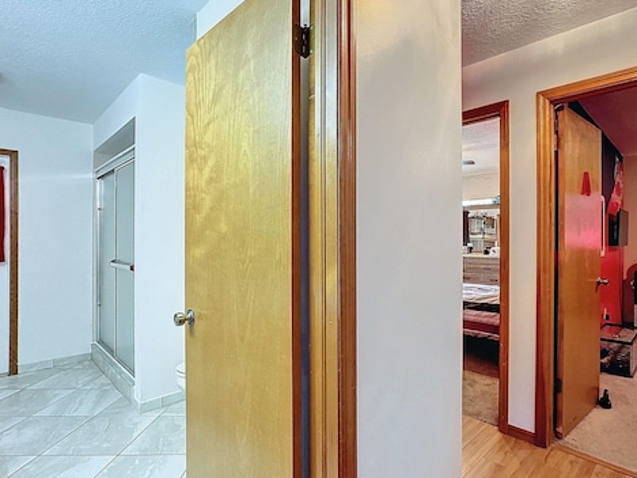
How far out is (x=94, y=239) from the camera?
12.7ft

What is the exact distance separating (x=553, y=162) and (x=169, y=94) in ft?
8.70

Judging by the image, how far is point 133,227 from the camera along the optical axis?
2.88 meters

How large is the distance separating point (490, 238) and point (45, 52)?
637cm

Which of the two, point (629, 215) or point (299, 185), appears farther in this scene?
point (629, 215)

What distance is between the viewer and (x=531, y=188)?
6.76 ft

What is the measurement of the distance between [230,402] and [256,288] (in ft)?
1.50

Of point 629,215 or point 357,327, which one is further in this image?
point 629,215

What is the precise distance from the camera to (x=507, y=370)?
2.17 m

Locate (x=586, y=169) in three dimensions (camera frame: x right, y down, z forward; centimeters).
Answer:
(184, -48, 234)

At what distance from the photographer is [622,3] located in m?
1.68

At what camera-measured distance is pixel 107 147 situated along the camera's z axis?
3563mm

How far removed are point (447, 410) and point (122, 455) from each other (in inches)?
73.3

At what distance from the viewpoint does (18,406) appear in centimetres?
285

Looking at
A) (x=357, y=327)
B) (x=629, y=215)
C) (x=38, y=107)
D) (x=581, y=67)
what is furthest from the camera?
(x=629, y=215)

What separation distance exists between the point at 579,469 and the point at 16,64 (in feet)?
13.7

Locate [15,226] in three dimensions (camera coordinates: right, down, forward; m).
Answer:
(-2.69, -0.11, 3.50)

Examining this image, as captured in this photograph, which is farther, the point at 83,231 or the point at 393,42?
the point at 83,231

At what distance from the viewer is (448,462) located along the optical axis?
142 centimetres

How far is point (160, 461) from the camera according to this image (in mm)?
2095

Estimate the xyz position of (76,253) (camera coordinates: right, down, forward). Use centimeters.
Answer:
(-236, 14, 380)

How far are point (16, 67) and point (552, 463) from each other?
4.10 meters

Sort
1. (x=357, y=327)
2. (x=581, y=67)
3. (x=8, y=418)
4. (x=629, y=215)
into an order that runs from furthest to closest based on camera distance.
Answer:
(x=629, y=215) → (x=8, y=418) → (x=581, y=67) → (x=357, y=327)
